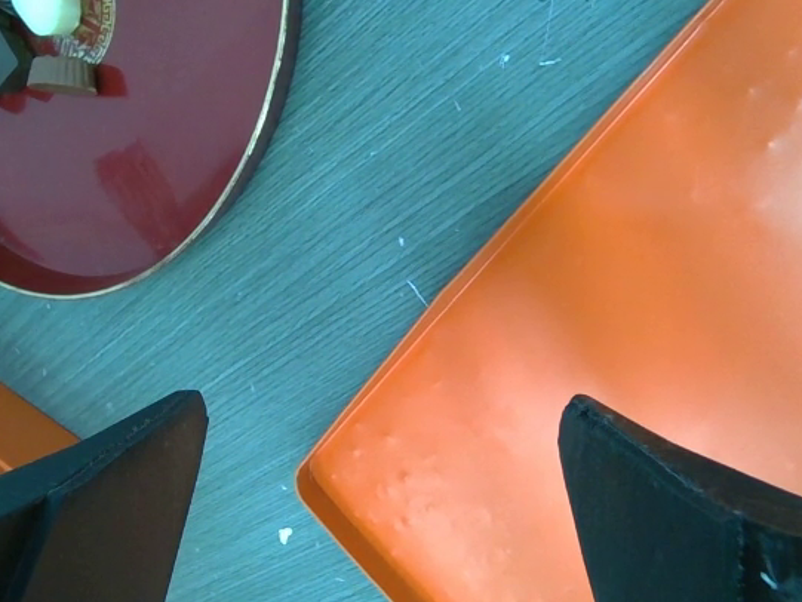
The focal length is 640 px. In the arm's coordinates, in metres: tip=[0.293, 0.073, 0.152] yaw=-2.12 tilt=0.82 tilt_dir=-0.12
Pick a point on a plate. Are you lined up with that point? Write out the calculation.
Plate: pixel (71, 189)
Where the gripper would land if lowered vertically: (512, 330)
Offset right in the image ≈ -0.247 m
Offset up in the image ≈ 0.066 m
Image right, in the arm's axes = (cos(yaw), sin(yaw)) = (cos(-2.12), sin(-2.12)) = (-0.522, -0.853)
Image up, in the arm's axes = (-sin(yaw), cos(yaw)) = (0.853, -0.522)
Move = offset right × image right + offset up × image up = -0.247 × (-0.522, -0.853) + 0.066 × (0.853, -0.522) = (0.185, 0.176) m
Target = tip + move = (0.293, 0.073) + (0.185, 0.176) = (0.478, 0.249) m
Length of the move = √(0.185² + 0.176²) = 0.255 m
Lined up (within 0.02 m)? 0.255 ≥ 0.02, so no
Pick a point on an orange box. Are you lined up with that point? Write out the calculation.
Orange box: pixel (749, 278)
Where the gripper would land if lowered vertically: (512, 330)
Offset right in the image ≈ 0.090 m
Offset up in the image ≈ 0.026 m
Image right, in the arm's axes = (cos(yaw), sin(yaw)) = (cos(-2.12), sin(-2.12)) = (-0.522, -0.853)
Image up, in the arm's axes = (-sin(yaw), cos(yaw)) = (0.853, -0.522)
Move = offset right × image right + offset up × image up = 0.090 × (-0.522, -0.853) + 0.026 × (0.853, -0.522) = (-0.025, -0.090) m
Target = tip + move = (0.293, 0.073) + (-0.025, -0.090) = (0.268, -0.017) m
Length of the move = √((-0.025)² + (-0.090)²) = 0.093 m
Lined up (within 0.02 m)? 0.093 ≥ 0.02, so no
